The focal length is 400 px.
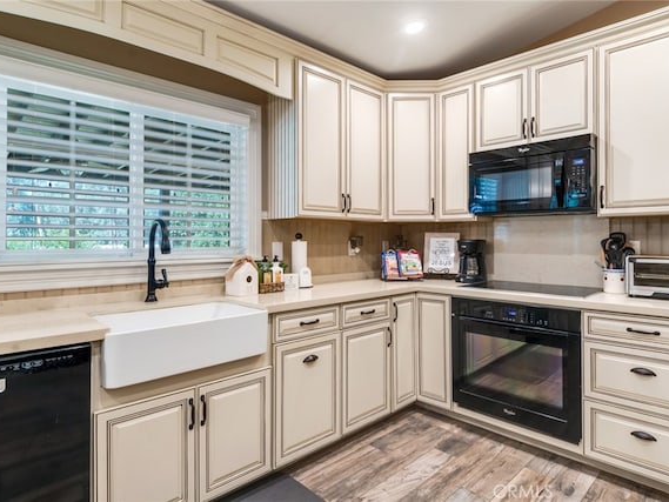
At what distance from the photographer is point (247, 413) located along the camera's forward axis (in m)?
1.90

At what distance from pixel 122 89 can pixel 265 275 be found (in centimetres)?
125

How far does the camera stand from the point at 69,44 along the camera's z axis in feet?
6.27

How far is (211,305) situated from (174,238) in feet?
1.52

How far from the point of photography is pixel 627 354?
195 centimetres

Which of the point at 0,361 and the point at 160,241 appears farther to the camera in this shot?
the point at 160,241

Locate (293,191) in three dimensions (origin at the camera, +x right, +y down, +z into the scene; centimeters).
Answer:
(-26, -38, 250)

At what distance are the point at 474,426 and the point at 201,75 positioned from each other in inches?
109

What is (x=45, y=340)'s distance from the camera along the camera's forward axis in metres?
1.36

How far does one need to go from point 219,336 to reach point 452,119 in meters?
2.24

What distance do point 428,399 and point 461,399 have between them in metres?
0.25

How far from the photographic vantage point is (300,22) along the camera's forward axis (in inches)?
95.6

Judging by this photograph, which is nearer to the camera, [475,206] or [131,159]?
[131,159]

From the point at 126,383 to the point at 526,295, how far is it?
2.05m

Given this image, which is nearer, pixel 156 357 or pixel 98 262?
pixel 156 357

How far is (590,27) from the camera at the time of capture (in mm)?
2632

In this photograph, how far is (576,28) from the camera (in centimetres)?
270

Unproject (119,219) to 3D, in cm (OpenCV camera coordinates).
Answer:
(-113, -17, 212)

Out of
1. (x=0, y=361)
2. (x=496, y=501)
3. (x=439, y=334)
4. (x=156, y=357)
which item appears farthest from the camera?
(x=439, y=334)

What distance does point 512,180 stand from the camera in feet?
8.51

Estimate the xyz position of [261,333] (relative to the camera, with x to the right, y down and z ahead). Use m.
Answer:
(-0.35, 0.39, 1.91)

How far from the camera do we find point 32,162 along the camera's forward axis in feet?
6.09

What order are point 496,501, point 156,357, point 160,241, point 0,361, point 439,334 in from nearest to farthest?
point 0,361
point 156,357
point 496,501
point 160,241
point 439,334
